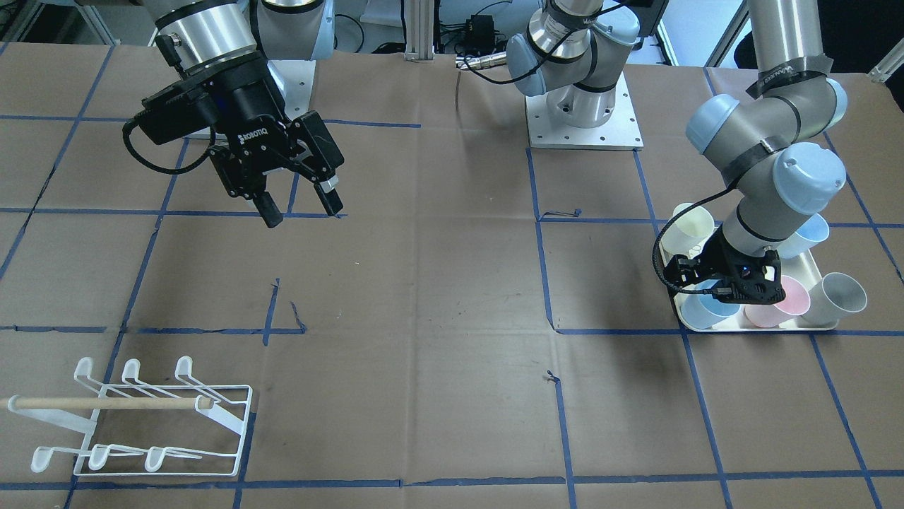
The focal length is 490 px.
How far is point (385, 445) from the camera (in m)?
0.760
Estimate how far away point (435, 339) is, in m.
0.848
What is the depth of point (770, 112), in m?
0.634
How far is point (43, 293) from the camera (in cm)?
85.9
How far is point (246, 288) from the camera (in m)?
0.879
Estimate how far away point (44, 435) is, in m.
0.743
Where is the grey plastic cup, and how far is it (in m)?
(837, 296), 0.879 m
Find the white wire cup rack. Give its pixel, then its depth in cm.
(175, 442), 74.4 cm
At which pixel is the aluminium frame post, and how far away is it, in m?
(419, 14), 1.090 m
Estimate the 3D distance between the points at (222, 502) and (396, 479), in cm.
25.0
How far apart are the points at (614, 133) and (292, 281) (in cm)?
75.0
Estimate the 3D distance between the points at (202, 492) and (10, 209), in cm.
68.4
